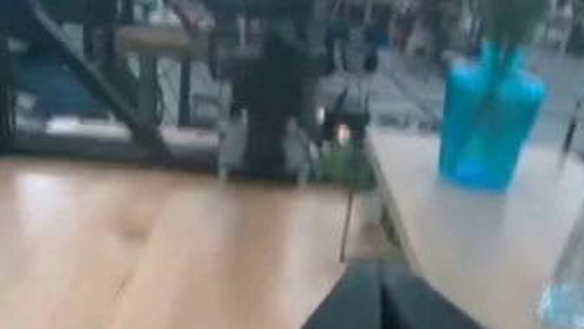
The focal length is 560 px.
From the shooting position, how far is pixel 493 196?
390 millimetres

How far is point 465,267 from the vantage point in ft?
0.930

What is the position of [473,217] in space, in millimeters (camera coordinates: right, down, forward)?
(115, 34, 350)

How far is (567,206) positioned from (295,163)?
43.0 cm

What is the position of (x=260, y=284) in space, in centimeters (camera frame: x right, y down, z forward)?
(-2.9, 11.2, 52.0)

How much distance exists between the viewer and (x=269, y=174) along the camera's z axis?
2.525 ft

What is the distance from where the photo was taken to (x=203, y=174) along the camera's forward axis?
0.769m

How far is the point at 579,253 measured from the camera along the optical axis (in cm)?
23.8

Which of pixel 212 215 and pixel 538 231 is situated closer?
pixel 538 231

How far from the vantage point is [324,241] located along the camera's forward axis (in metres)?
0.616

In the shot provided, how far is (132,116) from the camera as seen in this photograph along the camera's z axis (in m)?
0.748

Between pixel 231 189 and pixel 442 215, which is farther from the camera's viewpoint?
pixel 231 189

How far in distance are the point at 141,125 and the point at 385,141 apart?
1.252 feet

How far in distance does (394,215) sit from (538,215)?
0.321 ft

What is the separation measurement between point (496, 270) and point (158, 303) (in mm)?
299

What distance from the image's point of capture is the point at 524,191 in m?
0.409

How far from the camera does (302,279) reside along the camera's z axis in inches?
21.13

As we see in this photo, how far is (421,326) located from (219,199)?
0.629 metres

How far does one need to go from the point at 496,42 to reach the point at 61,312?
0.389 metres

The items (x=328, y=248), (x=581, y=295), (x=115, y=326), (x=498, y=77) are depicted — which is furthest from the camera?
(x=328, y=248)

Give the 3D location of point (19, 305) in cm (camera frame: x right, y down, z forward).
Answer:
(-21.8, 11.4, 45.3)

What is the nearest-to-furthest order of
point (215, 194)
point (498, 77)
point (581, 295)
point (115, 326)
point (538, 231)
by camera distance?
point (581, 295) → point (538, 231) → point (498, 77) → point (115, 326) → point (215, 194)

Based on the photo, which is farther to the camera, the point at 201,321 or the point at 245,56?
the point at 245,56
